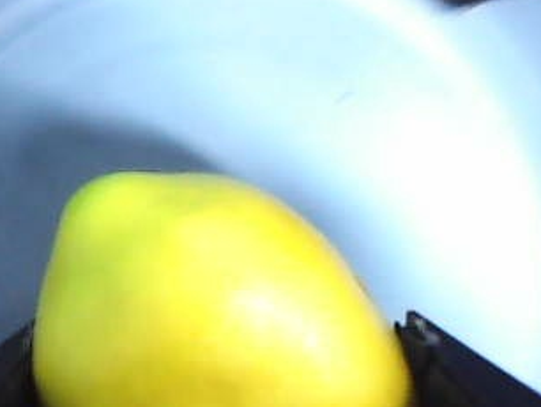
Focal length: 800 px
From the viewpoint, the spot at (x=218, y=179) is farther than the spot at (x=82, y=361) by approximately 2 centimeters.
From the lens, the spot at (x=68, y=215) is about 13 centimeters away.
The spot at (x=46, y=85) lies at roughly 18 centimeters from the camera.
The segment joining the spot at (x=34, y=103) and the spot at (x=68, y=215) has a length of 6 centimeters.
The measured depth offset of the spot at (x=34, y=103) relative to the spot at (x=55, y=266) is 6 centimeters.
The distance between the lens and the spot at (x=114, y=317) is 11 centimeters.
